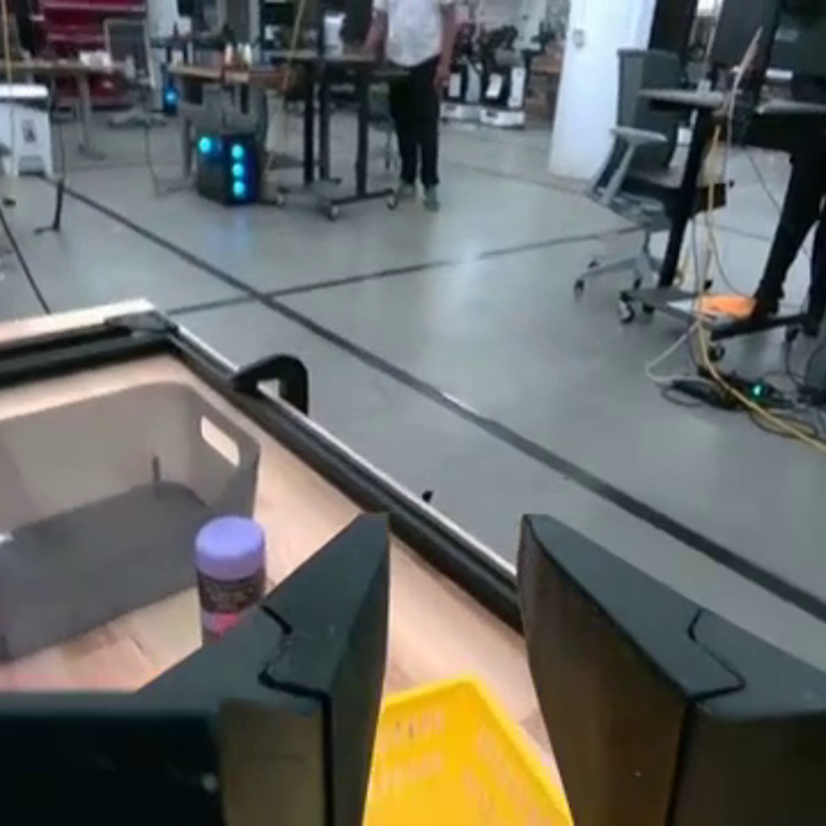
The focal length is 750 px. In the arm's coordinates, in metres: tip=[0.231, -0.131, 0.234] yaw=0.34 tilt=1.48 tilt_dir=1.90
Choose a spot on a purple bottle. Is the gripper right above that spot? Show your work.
Purple bottle: pixel (230, 538)
Spot straight below the gripper: below the picture
Error right in the picture ≈ -0.077 m
Error up in the picture ≈ 0.208 m
Picture right, in the arm's axes = (cos(yaw), sin(yaw)) = (cos(0.34), sin(0.34)) = (0.943, 0.333)
Picture up, in the arm's axes = (-sin(yaw), cos(yaw)) = (-0.333, 0.943)
Move = error right × picture right + error up × picture up = -0.077 × (0.943, 0.333) + 0.208 × (-0.333, 0.943) = (-0.142, 0.171) m
Goal = tip + move = (0.231, -0.131) + (-0.142, 0.171) = (0.089, 0.040) m
Distance to move = √((-0.142)² + 0.171²) = 0.222 m
Lined up (within 0.02 m)? 0.222 ≥ 0.02, so no
